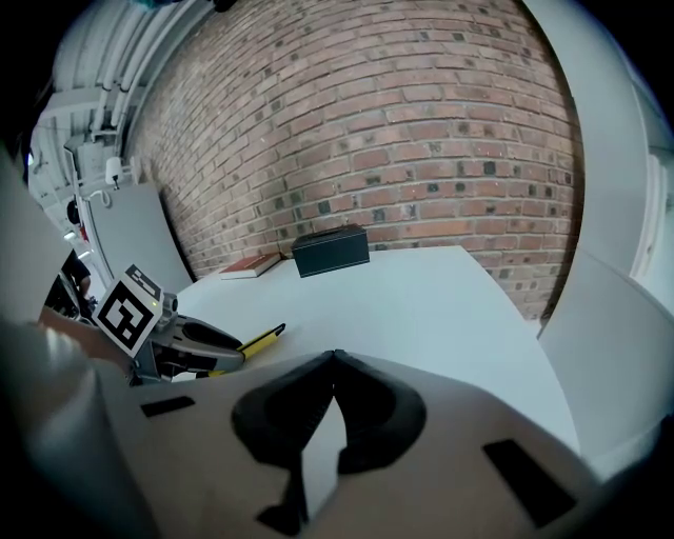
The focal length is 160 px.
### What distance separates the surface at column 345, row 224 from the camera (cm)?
52.5 centimetres.

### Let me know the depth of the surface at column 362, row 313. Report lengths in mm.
263 millimetres.

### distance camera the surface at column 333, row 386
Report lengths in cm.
10.1 centimetres.

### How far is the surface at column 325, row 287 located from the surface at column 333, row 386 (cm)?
27.4 centimetres.

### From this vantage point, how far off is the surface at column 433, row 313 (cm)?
22.0 centimetres.

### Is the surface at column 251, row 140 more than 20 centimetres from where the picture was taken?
Yes.

